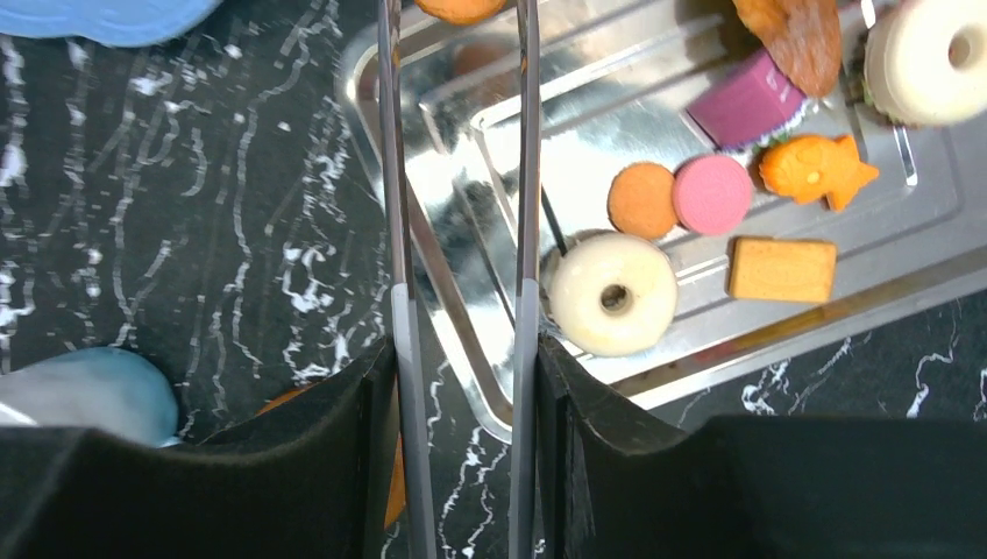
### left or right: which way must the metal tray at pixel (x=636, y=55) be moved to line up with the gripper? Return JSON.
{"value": "left"}

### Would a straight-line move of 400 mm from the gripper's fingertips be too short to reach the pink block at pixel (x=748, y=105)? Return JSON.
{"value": false}

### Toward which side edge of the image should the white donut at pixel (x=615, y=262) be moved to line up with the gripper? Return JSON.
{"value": "left"}

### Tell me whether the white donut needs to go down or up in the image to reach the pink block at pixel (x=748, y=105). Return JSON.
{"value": "up"}

